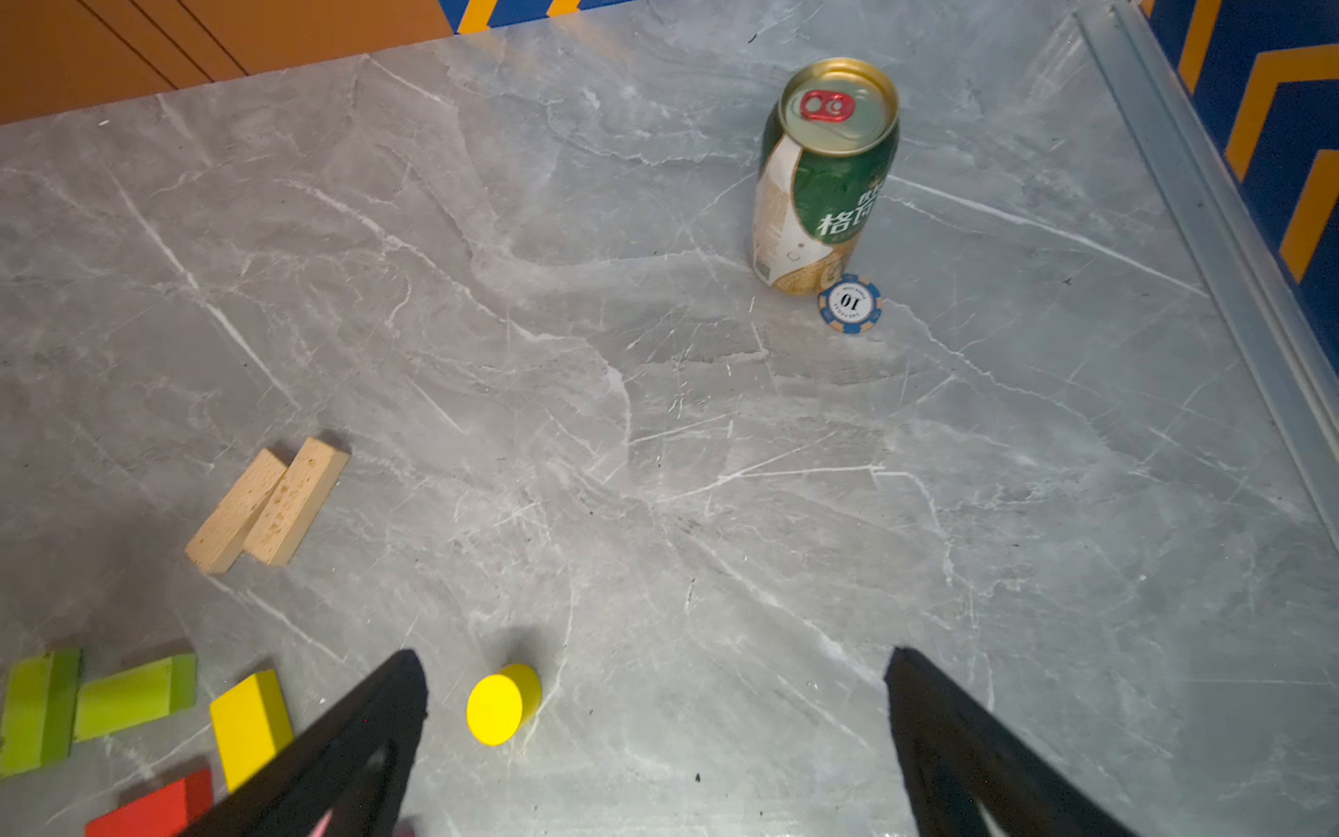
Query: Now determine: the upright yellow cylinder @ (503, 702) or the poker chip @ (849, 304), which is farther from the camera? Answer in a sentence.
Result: From the camera's viewpoint, the farther of the upright yellow cylinder @ (503, 702) and the poker chip @ (849, 304) is the poker chip.
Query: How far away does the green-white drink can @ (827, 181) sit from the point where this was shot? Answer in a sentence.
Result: From the viewpoint of this photo, the green-white drink can @ (827, 181) is 22.2 centimetres away.
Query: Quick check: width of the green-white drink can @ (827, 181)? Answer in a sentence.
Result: The estimated width of the green-white drink can @ (827, 181) is 6.1 centimetres.
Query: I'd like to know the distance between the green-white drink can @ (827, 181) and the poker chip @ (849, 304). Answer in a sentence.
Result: The real-world distance between the green-white drink can @ (827, 181) and the poker chip @ (849, 304) is approximately 10.7 centimetres.
